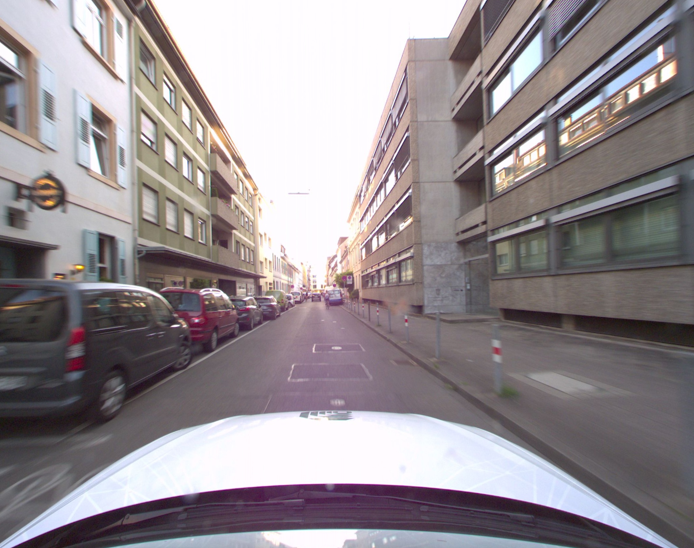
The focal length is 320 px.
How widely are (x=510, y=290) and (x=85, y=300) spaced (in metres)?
12.2

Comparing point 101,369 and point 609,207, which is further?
point 609,207

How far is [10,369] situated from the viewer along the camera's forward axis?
3.14 meters

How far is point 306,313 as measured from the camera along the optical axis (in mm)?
23134

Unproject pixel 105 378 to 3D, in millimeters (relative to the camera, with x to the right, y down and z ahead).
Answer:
(-2964, 1255, 3626)

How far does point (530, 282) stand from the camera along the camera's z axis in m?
10.8

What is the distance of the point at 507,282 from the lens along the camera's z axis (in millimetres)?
12084

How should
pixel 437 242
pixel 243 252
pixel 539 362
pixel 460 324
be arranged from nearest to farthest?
pixel 539 362 → pixel 460 324 → pixel 437 242 → pixel 243 252

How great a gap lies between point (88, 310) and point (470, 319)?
12.5m

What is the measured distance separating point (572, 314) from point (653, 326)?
7.29 ft

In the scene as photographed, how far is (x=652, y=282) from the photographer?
7.04m

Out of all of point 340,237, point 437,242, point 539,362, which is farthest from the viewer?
point 340,237

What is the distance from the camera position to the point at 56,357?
3262mm

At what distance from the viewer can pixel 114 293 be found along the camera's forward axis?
4018mm

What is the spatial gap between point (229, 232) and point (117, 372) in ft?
69.8

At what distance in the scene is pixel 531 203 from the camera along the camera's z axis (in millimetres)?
10741

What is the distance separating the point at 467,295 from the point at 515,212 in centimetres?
569

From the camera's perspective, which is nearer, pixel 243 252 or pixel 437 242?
pixel 437 242

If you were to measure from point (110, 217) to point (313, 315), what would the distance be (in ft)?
44.4

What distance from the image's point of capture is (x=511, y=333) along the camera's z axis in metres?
9.99

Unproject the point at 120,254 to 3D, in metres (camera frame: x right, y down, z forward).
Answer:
(-7.63, -0.64, 10.20)

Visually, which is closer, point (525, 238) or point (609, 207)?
point (609, 207)

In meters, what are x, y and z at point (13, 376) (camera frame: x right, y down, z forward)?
(-3.59, 1.09, 3.10)
